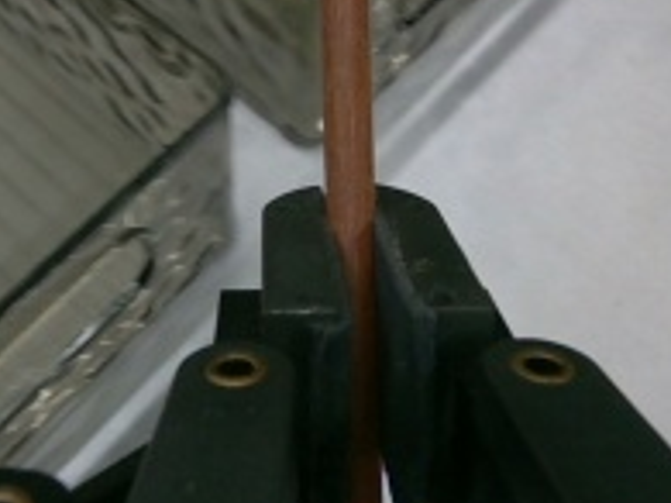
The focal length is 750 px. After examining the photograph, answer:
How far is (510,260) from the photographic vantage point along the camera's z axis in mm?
232

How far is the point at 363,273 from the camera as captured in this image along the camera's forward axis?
9.6cm

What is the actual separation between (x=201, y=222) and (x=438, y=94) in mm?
103

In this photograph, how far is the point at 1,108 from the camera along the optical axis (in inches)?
9.32

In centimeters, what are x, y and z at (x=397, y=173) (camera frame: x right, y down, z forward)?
(1.9, -2.5, 24.0)

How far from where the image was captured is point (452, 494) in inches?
3.20

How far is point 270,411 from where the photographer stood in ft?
0.219

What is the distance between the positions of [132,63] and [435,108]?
10.5 centimetres

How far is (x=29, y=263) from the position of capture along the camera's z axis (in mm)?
217

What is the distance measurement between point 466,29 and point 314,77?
0.290 feet

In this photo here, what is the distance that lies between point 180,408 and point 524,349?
3.4 centimetres

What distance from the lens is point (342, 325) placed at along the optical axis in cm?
7.9

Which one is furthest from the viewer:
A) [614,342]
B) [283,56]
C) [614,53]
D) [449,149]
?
[614,53]

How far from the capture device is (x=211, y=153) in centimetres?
16.8

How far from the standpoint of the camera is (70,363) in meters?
0.183

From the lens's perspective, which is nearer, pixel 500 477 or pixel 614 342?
pixel 500 477

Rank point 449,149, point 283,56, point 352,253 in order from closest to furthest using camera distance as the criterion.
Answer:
point 352,253 < point 283,56 < point 449,149

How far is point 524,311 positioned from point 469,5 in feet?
0.362

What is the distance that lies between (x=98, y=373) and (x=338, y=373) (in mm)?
144

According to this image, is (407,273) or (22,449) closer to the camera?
(407,273)

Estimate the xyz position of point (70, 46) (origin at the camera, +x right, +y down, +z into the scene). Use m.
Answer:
(-0.080, -0.062, 0.216)

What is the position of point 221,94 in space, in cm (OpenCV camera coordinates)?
(-2.5, -3.4, 15.7)

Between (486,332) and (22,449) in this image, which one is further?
(22,449)
